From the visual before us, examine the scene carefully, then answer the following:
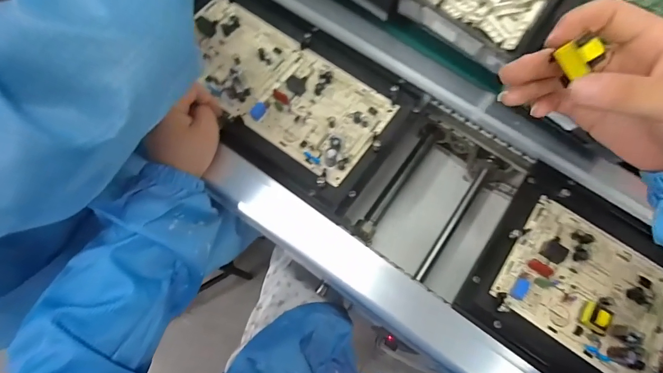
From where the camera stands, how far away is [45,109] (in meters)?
0.205

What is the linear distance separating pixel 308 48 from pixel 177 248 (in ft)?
0.946

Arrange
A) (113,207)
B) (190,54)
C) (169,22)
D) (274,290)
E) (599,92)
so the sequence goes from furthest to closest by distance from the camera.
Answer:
(274,290) > (113,207) > (190,54) > (169,22) > (599,92)

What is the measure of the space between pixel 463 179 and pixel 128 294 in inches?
17.11

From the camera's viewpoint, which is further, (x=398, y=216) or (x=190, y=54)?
(x=398, y=216)

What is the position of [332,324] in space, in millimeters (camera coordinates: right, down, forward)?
(2, 214, 551)

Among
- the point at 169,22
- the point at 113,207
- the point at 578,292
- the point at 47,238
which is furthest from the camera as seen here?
the point at 47,238

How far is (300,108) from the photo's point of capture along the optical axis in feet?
1.381

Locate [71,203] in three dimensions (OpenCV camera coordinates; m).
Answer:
(-0.207, 0.014, 0.282)

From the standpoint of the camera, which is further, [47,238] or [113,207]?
[47,238]

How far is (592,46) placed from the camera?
193 mm

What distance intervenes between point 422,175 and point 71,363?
434mm

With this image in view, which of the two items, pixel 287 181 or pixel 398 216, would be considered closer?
pixel 287 181

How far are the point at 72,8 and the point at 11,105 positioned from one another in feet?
0.215

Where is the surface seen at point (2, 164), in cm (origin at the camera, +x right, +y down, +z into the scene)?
(-19.1, -1.3, 20.6)

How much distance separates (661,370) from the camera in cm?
32.8

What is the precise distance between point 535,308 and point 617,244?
0.386ft

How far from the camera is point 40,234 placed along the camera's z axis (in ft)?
1.358

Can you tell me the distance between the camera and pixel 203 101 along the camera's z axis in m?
0.360

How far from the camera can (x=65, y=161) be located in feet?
0.737

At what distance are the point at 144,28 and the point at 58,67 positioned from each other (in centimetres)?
5.3

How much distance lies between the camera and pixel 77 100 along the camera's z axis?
0.698 ft

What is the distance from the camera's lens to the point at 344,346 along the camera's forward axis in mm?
550
